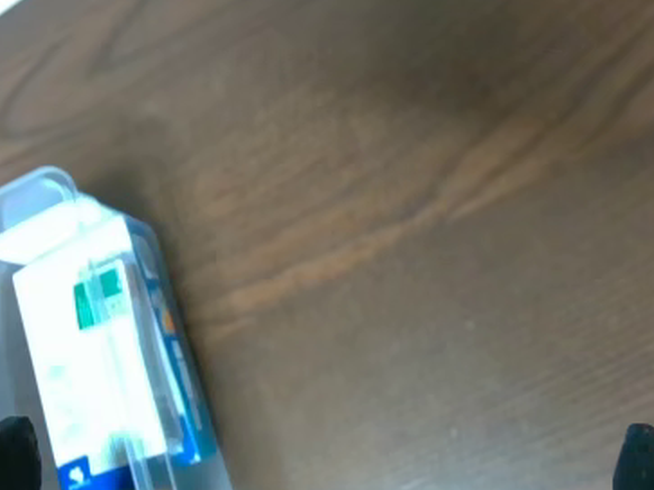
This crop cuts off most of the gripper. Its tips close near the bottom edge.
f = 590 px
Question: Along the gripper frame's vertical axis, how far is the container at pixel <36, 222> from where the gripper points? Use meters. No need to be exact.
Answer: down by 0.06 meters

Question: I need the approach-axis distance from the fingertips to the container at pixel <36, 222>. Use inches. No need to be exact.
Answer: 11 inches

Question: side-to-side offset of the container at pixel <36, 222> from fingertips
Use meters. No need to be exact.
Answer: left by 0.19 meters

